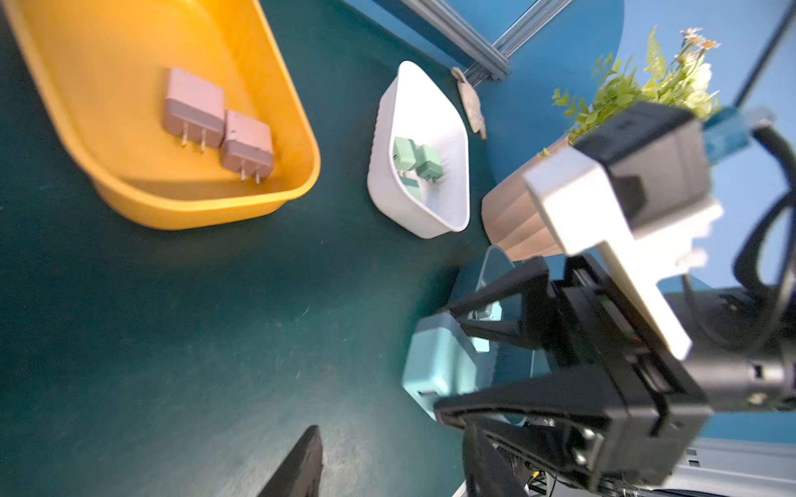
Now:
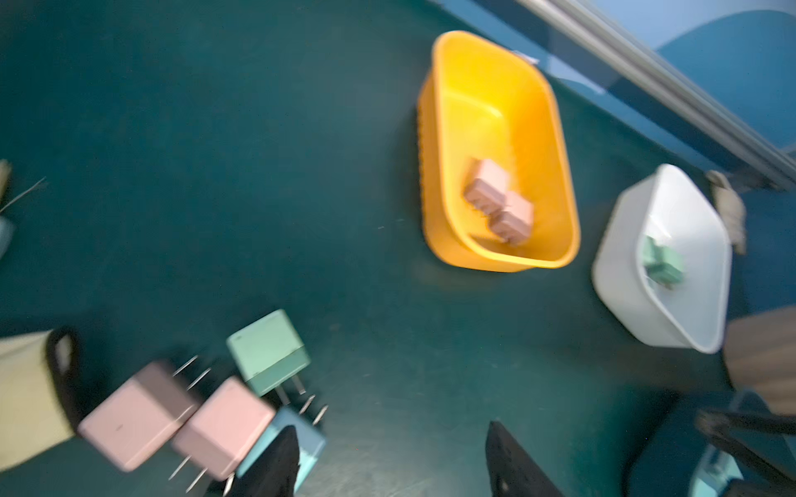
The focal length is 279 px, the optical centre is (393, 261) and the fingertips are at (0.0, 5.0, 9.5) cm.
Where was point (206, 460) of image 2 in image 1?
out of view
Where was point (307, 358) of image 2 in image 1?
out of view
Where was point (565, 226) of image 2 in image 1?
[306, 143]
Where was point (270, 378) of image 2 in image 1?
out of view
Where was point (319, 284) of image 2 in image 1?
out of view
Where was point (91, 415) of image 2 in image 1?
out of view
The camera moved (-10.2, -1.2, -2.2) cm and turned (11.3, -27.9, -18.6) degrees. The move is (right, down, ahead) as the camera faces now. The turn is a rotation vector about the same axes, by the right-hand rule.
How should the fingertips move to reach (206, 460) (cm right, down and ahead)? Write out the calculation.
In image 1: out of view, so can't triangulate
Depth ≈ 17.2 cm
Right of the camera ≈ -11.6 cm
Down from the camera ≈ 11.5 cm
Offset = (right, down, depth) - fingertips = (-11.6, 11.5, 17.2) - (0.0, 5.0, 9.5) = (-11.6, 6.5, 7.7) cm
Would the fingertips close on that exact spot? no
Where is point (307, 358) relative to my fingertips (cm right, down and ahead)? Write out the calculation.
In image 1: out of view, so can't triangulate
Depth ≈ 20.7 cm
Right of the camera ≈ -6.4 cm
Down from the camera ≈ 6.8 cm
Offset = (right, down, depth) - fingertips = (-6.4, 6.8, 20.7) - (0.0, 5.0, 9.5) = (-6.4, 1.8, 11.2) cm
Would the fingertips close on that exact spot? no
